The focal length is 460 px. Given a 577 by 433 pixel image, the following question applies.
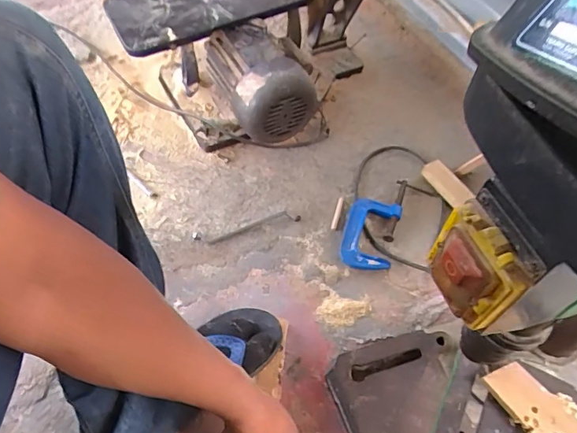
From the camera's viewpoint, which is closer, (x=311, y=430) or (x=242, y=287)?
(x=311, y=430)

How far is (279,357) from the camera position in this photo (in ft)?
2.10

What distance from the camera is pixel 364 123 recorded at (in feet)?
3.04

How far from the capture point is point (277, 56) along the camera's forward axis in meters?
0.80

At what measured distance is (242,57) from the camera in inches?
31.75

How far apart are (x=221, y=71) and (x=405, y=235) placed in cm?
44.2

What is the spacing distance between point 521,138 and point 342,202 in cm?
63.8

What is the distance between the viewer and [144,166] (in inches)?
33.37

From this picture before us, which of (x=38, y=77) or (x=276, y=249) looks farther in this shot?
(x=276, y=249)

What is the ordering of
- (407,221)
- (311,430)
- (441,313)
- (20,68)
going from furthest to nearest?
(407,221)
(441,313)
(311,430)
(20,68)

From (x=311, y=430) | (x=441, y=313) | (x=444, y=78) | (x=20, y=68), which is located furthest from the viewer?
(x=444, y=78)

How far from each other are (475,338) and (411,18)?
2.753ft

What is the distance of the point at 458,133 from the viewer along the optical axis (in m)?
0.93

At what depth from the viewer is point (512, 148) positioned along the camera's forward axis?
0.19 metres

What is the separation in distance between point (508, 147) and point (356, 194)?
63.3 cm

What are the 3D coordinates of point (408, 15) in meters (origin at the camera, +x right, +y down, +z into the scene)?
(0.258, -0.433, 1.030)

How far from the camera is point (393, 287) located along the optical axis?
0.72 metres

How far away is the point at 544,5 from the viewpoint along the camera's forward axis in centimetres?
17.2

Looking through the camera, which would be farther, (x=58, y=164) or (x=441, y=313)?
(x=441, y=313)

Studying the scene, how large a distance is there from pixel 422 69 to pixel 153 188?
0.58 meters

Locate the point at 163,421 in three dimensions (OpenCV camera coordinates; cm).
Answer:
(-14.4, 23.6, 51.4)

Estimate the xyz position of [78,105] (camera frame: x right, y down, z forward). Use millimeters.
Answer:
(-166, -88, 358)

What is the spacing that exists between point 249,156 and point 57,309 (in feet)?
1.95
